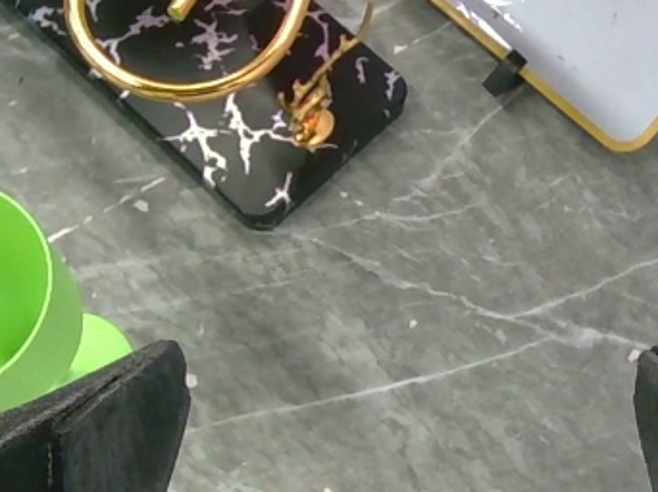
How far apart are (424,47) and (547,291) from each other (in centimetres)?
19.0

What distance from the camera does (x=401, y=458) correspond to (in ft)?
1.390

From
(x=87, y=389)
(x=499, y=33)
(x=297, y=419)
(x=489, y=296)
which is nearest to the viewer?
(x=87, y=389)

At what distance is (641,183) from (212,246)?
283mm

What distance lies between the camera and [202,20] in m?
0.501

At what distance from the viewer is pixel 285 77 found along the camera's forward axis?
1.598 ft

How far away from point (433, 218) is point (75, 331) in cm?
24.1

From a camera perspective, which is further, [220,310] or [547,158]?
[547,158]

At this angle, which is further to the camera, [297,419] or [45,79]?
[45,79]

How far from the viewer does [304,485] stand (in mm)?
418

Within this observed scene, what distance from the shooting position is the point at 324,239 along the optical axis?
0.470 metres

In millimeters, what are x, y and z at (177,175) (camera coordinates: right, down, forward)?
(-91, -43, 482)

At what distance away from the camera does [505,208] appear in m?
0.480

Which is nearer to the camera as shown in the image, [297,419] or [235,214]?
[297,419]

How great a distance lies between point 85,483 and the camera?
108 mm

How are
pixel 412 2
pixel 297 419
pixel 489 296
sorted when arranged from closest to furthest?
pixel 297 419
pixel 489 296
pixel 412 2

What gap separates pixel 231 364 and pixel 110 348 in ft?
0.218

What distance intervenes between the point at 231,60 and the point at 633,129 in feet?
0.848

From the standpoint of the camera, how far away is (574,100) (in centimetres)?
47.7

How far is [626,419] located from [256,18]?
34.3 centimetres

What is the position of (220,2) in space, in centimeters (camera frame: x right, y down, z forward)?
(-6.8, -15.7, 50.6)

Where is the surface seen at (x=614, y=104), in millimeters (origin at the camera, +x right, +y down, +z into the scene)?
(183, -91, 468)

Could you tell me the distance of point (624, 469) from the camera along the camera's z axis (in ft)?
1.386
